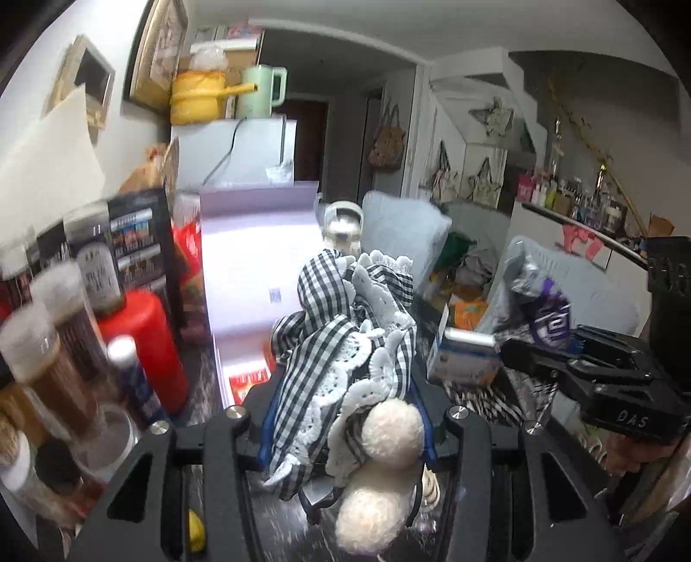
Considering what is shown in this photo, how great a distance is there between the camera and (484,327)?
681mm

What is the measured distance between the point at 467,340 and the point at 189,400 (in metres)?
0.41

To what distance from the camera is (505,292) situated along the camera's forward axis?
13.5 cm

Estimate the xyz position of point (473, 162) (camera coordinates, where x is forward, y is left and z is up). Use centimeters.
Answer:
(209.3, -122.9, 123.1)

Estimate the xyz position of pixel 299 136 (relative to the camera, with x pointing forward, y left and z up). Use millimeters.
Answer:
(3360, 648, 2264)

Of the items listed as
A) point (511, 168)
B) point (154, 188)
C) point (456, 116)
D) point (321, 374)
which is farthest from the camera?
point (511, 168)

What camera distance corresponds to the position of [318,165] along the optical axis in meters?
3.66

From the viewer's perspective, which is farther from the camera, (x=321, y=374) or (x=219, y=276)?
(x=219, y=276)

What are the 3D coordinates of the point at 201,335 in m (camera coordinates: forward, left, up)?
(0.403, 0.243, -0.073)

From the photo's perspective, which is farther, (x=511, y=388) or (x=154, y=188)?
(x=511, y=388)

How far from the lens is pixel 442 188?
1991 mm

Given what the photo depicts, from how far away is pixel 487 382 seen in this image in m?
0.38

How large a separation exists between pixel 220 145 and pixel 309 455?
106.3cm

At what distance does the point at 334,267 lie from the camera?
0.10 m

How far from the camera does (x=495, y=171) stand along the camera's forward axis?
2.18 m

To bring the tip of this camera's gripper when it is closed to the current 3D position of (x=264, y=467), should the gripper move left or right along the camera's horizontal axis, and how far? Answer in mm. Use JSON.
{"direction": "left", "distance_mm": 23}

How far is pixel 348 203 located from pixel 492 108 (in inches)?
97.47

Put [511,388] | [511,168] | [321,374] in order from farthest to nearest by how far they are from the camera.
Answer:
[511,168], [511,388], [321,374]

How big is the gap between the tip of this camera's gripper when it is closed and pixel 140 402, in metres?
0.25

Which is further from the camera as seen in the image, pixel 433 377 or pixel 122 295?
pixel 433 377

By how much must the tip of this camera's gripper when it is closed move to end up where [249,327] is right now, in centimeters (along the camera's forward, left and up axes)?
(25.2, 14.2, -1.8)

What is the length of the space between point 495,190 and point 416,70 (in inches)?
55.54

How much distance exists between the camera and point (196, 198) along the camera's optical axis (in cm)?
49.3

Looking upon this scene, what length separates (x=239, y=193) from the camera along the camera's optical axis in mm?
423

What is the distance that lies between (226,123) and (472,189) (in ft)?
7.33

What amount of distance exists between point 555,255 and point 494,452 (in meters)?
0.75

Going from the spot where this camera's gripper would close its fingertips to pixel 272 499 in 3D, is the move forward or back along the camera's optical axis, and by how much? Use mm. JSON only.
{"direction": "forward", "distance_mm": 81}
